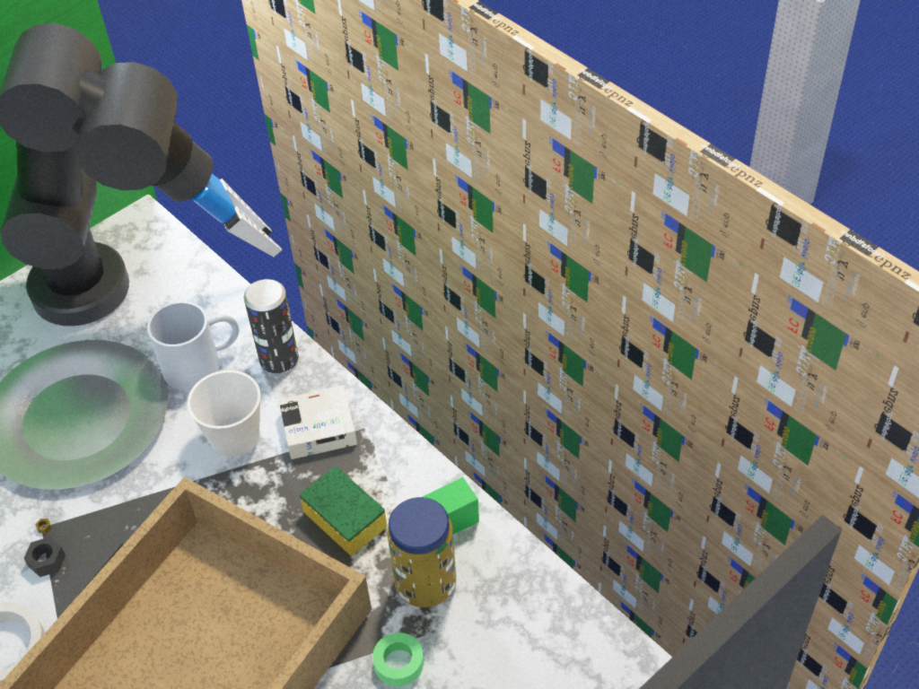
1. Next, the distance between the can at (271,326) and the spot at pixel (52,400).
About 1.0 feet.
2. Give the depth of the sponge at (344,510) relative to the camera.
About 5.0 feet.
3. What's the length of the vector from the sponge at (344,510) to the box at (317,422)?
About 0.5 feet.
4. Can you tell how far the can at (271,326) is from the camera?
About 5.4 feet.
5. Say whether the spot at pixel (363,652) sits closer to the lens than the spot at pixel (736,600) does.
No.
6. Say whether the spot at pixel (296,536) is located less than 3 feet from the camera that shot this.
No.
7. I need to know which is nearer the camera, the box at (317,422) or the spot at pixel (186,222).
The box at (317,422).
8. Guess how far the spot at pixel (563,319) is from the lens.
About 5.6 feet.
